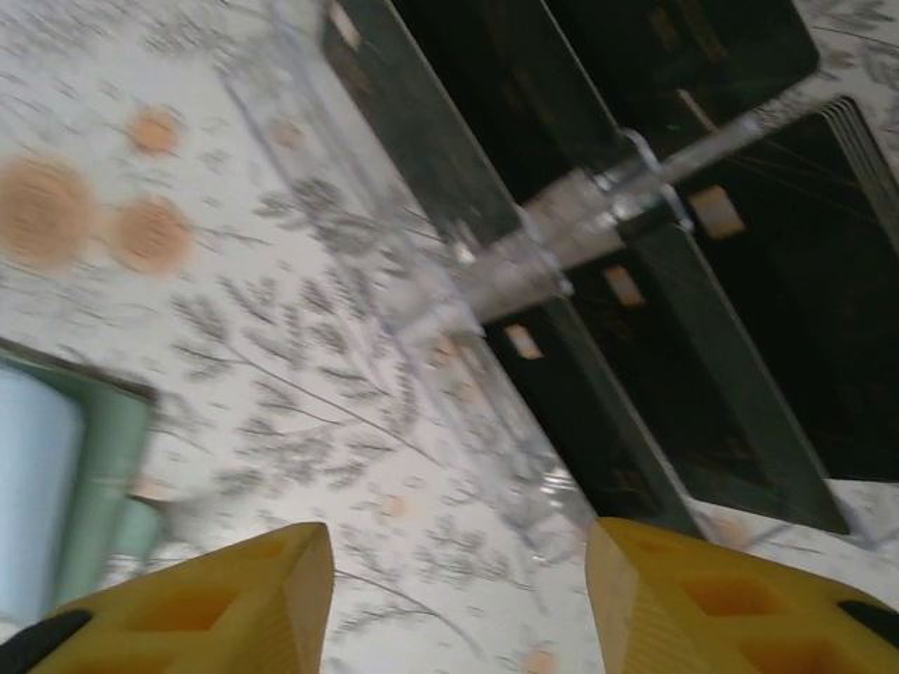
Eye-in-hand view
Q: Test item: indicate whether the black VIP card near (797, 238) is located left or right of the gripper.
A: Right.
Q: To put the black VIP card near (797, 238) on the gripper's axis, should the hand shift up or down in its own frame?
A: Up.
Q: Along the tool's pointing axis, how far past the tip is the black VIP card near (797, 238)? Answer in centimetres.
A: 4.5 cm.
